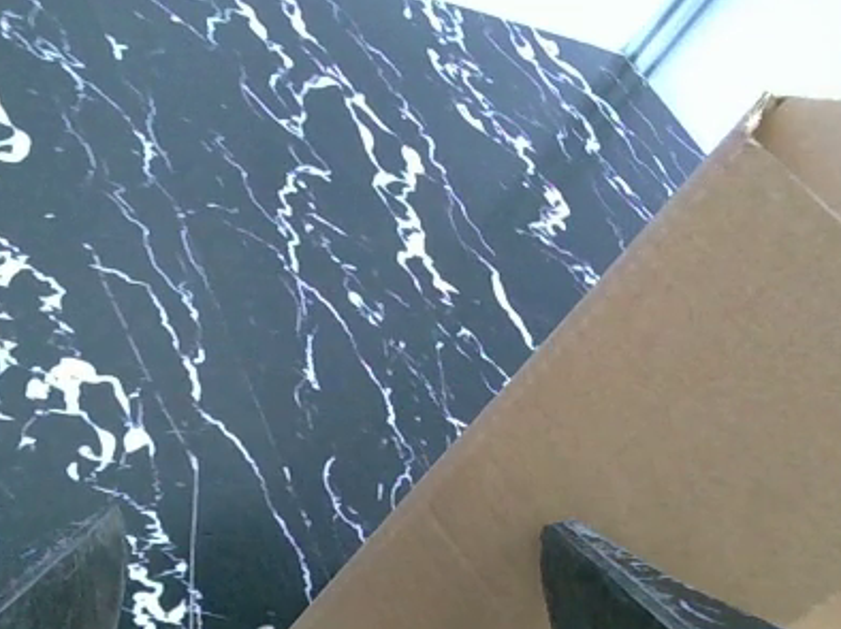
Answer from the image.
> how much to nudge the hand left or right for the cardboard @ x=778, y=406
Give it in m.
0.066 right
